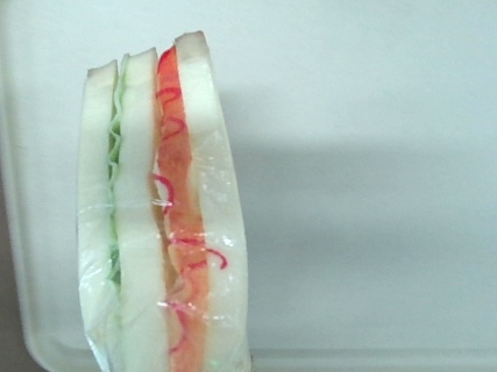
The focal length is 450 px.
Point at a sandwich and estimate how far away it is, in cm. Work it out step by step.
Position in the image: (154, 240)
Edges: (78, 273), (247, 266)
Apparent span = sqrt((247 - 78)^2 + (273 - 266)^2) = 169 px
Real span ≈ 5.3 cm
Depth = focal length * real span / apparent span = 450 * 5.3 / 169 = 14.1 cm
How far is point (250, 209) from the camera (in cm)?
28.6
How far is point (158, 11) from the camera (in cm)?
24.5
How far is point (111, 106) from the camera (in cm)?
15.9
